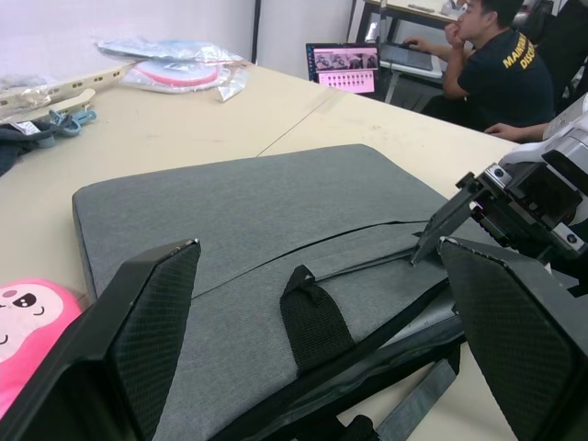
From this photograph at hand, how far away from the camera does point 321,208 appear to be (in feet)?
1.063

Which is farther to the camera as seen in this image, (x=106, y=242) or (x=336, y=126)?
(x=336, y=126)

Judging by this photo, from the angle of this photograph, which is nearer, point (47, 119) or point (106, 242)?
point (106, 242)

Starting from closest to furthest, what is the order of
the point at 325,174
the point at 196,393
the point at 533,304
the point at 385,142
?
1. the point at 533,304
2. the point at 196,393
3. the point at 325,174
4. the point at 385,142

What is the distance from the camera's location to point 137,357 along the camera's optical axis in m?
0.063

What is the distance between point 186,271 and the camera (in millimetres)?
90

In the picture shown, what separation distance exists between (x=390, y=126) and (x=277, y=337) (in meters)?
0.549

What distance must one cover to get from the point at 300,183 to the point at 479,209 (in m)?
0.170

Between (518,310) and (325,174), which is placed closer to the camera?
(518,310)

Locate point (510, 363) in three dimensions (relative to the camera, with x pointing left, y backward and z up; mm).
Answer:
(-43, -70, -28)

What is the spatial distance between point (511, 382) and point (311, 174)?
326 millimetres

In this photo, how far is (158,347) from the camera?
0.235 feet

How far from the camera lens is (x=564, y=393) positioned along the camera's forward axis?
0.058 m

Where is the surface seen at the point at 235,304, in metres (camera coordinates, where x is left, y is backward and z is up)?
(0.036, -0.231, -0.054)

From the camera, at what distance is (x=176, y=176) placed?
13.39 inches

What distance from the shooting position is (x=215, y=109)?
0.616 m

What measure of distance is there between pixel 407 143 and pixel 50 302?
1.829ft

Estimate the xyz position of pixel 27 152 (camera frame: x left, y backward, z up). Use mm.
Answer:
(332, -445, 85)

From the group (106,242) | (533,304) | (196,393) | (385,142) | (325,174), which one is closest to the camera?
(533,304)

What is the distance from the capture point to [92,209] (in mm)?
297

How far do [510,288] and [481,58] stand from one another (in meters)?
1.316

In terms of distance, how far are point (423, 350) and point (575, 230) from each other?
127 millimetres

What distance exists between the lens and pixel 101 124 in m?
0.526
